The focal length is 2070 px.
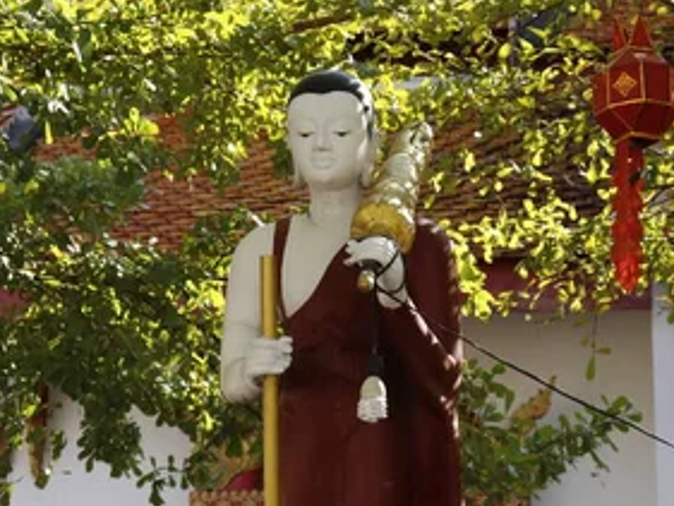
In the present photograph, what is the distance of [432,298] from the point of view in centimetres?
590

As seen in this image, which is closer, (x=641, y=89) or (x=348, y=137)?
(x=348, y=137)

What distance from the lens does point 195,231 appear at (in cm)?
863

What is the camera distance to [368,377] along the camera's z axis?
5567 millimetres

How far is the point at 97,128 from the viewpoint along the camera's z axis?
7988 millimetres

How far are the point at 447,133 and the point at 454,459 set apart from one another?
4.53 meters

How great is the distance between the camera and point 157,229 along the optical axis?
1101 centimetres

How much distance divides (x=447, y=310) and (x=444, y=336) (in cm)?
8

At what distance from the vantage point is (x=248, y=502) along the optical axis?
430 inches

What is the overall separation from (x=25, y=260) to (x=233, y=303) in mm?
2661

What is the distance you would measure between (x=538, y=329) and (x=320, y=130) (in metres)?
4.89

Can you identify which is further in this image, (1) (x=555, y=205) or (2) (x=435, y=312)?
(1) (x=555, y=205)

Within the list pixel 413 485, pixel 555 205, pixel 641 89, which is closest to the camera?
pixel 413 485

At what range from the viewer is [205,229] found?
28.4 ft

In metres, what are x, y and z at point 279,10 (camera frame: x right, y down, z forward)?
(-0.23, -0.97, 8.29)

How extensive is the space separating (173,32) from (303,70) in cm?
54

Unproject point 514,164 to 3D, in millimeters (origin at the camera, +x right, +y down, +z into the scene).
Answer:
(728, -364, 8506)

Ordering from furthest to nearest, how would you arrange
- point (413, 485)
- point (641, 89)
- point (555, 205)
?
point (555, 205) > point (641, 89) > point (413, 485)

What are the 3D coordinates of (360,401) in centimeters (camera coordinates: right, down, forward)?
(6, 40, 554)

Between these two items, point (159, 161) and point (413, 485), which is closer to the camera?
point (413, 485)

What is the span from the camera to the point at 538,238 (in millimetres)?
8770

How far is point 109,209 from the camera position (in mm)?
8298

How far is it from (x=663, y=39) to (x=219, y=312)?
2133 mm
